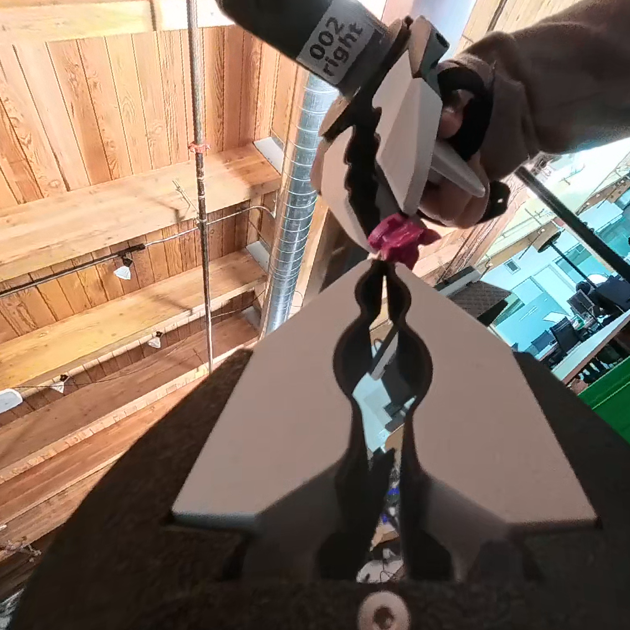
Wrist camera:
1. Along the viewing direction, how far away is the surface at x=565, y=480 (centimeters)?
Looks like 6.4 centimeters.
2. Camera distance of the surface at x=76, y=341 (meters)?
The surface at x=76, y=341 sits about 3.806 meters away.
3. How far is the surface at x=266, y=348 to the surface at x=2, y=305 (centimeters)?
392.2 centimeters
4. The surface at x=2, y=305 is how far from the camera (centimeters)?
About 343.0 centimeters.
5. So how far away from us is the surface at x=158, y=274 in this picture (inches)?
Somewhere near 162.2 inches.
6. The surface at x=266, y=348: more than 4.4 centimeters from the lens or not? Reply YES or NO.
YES
